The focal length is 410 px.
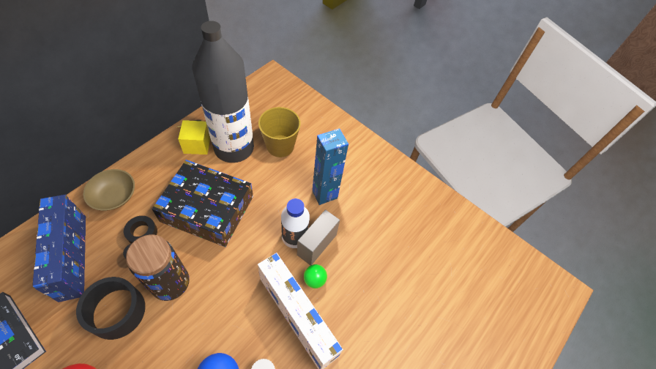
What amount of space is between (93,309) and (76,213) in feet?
0.586

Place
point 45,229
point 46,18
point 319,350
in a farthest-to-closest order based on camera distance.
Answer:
point 46,18 > point 45,229 > point 319,350

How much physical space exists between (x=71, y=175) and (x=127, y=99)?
0.875ft

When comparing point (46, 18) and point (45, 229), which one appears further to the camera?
point (46, 18)

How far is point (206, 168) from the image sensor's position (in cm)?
80.3

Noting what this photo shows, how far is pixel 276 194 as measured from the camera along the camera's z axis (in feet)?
2.782

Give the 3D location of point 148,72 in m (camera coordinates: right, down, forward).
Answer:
(-0.498, -0.309, 1.129)

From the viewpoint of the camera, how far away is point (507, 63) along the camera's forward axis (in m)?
2.463

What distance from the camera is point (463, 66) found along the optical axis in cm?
241.4

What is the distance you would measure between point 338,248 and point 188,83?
0.793m

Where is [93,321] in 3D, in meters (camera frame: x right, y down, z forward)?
(-0.396, 0.230, 0.688)

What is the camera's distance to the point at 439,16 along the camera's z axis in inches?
104.41

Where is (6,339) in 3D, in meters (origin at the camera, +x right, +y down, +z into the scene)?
(-0.508, 0.245, 0.644)

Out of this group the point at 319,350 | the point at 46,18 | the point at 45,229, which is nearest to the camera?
the point at 319,350

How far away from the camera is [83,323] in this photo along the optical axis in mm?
643

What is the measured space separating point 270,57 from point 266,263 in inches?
73.31

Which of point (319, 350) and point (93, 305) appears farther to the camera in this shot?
point (93, 305)

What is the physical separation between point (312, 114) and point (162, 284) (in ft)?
1.677

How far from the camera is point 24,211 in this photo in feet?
3.605

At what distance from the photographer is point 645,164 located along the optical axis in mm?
2130

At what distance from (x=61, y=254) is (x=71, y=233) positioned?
0.189 ft

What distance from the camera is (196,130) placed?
0.855 metres
